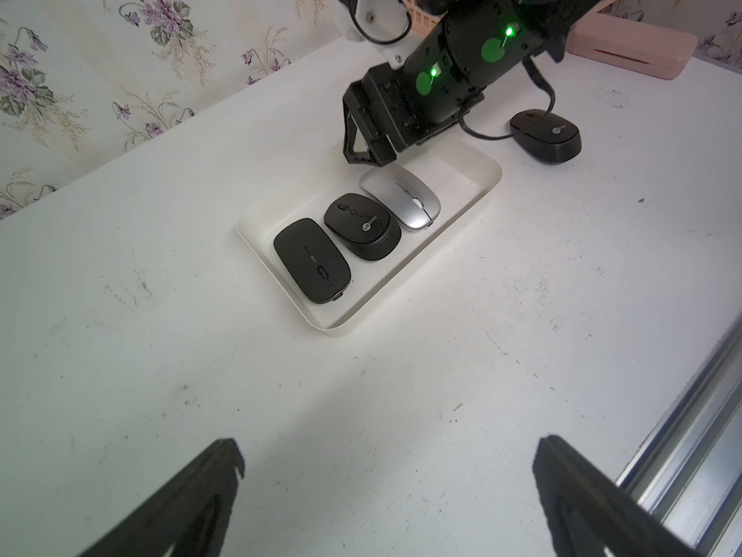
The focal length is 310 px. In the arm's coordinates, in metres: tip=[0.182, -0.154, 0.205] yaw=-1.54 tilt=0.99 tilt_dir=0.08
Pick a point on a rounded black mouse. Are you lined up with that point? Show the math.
Rounded black mouse: at (362, 226)
Where the gripper would land, going straight down: (407, 461)
Gap right in the image ≈ -0.042 m
Gap up in the image ≈ 0.213 m
Image right, in the arm's axes = (cos(yaw), sin(yaw)) = (cos(-1.54), sin(-1.54)) = (0.031, -1.000)
Image up, in the arm's axes = (-sin(yaw), cos(yaw)) = (1.000, 0.031)
Move = gap right * image right + gap up * image up = -0.042 * (0.031, -1.000) + 0.213 * (1.000, 0.031) = (0.212, 0.049) m
Target = tip + move = (0.182, -0.154) + (0.212, 0.049) = (0.394, -0.105) m
Distance to move = sqrt(0.212^2 + 0.049^2) = 0.218 m
Lined up (within 0.02 m)? 0.218 >= 0.02, so no
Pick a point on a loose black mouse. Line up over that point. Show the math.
Loose black mouse: at (546, 135)
Where the gripper would land, going straight down: (407, 461)
Gap right in the image ≈ 0.186 m
Gap up in the image ≈ 0.332 m
Image right, in the arm's axes = (cos(yaw), sin(yaw)) = (cos(-1.54), sin(-1.54)) = (0.031, -1.000)
Image up, in the arm's axes = (-sin(yaw), cos(yaw)) = (1.000, 0.031)
Move = gap right * image right + gap up * image up = 0.186 * (0.031, -1.000) + 0.332 * (1.000, 0.031) = (0.338, -0.176) m
Target = tip + move = (0.182, -0.154) + (0.338, -0.176) = (0.520, -0.330) m
Distance to move = sqrt(0.338^2 + (-0.176)^2) = 0.381 m
Lined up before the move (within 0.02 m)? 0.381 >= 0.02, so no
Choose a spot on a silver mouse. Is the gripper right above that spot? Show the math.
Silver mouse: at (400, 198)
Where the gripper would land, going straight down: (407, 461)
Gap right in the image ≈ 0.000 m
Gap up in the image ≈ 0.264 m
Image right, in the arm's axes = (cos(yaw), sin(yaw)) = (cos(-1.54), sin(-1.54)) = (0.031, -1.000)
Image up, in the arm's axes = (-sin(yaw), cos(yaw)) = (1.000, 0.031)
Move = gap right * image right + gap up * image up = 0.000 * (0.031, -1.000) + 0.264 * (1.000, 0.031) = (0.264, 0.008) m
Target = tip + move = (0.182, -0.154) + (0.264, 0.008) = (0.446, -0.146) m
Distance to move = sqrt(0.264^2 + 0.008^2) = 0.264 m
Lined up (within 0.02 m)? 0.264 >= 0.02, so no
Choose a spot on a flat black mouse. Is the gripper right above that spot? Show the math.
Flat black mouse: at (313, 261)
Where the gripper would land, going straight down: (407, 461)
Gap right in the image ≈ -0.097 m
Gap up in the image ≈ 0.178 m
Image right, in the arm's axes = (cos(yaw), sin(yaw)) = (cos(-1.54), sin(-1.54)) = (0.031, -1.000)
Image up, in the arm's axes = (-sin(yaw), cos(yaw)) = (1.000, 0.031)
Move = gap right * image right + gap up * image up = -0.097 * (0.031, -1.000) + 0.178 * (1.000, 0.031) = (0.175, 0.103) m
Target = tip + move = (0.182, -0.154) + (0.175, 0.103) = (0.357, -0.051) m
Distance to move = sqrt(0.175^2 + 0.103^2) = 0.203 m
Lined up (within 0.02 m)? 0.203 >= 0.02, so no
